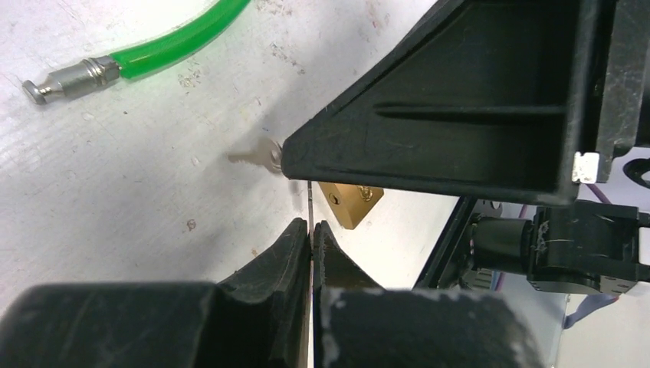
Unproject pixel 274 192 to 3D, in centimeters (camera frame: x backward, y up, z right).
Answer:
(-20.7, -0.3, -3.1)

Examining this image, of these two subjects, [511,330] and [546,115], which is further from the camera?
[546,115]

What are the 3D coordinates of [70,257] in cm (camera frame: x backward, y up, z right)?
(-13.6, -2.9, -10.5)

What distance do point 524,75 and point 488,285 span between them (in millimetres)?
408

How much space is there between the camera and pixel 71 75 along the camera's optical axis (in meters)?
0.13

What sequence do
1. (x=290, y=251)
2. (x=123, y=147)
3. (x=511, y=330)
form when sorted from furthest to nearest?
1. (x=123, y=147)
2. (x=290, y=251)
3. (x=511, y=330)

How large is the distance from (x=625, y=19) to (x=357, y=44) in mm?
197

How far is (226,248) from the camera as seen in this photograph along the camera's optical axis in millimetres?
184

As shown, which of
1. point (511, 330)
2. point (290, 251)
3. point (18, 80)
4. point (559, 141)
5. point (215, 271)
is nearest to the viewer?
point (511, 330)

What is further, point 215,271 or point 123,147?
point 215,271

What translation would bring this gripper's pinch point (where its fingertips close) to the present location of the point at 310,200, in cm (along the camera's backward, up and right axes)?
(-7.5, 0.9, -0.4)

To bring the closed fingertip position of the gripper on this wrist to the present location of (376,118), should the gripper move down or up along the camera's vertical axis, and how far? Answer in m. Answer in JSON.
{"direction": "up", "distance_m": 0.038}

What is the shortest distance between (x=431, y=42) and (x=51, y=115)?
0.480 ft

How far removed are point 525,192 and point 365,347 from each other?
0.07m

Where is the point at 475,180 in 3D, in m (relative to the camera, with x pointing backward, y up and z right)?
(-0.093, 0.002, 0.043)

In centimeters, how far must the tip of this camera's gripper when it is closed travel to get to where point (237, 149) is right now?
7.1

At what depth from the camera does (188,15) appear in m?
0.17

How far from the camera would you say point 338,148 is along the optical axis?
0.10 m

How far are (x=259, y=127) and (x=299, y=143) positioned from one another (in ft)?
0.34

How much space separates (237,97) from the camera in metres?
0.19

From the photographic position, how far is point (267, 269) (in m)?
0.09

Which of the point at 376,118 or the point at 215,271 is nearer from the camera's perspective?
the point at 376,118

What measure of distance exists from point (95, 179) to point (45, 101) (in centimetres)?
3.5

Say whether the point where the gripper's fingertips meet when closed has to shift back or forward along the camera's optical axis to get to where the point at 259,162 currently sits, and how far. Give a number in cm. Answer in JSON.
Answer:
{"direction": "forward", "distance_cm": 5.1}

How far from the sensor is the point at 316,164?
0.10 metres

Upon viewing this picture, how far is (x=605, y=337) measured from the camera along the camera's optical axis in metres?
0.71

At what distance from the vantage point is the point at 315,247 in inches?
4.33
